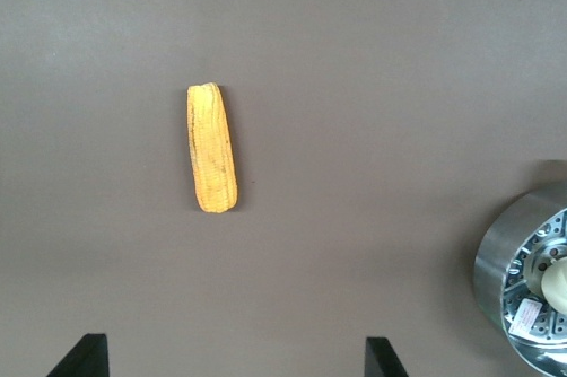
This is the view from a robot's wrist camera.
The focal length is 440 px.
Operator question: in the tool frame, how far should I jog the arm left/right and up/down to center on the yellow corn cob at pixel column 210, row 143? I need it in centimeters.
left by 5.5 centimeters, up by 7.0 centimeters

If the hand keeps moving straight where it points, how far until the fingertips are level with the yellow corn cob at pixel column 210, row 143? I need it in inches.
14.2 inches

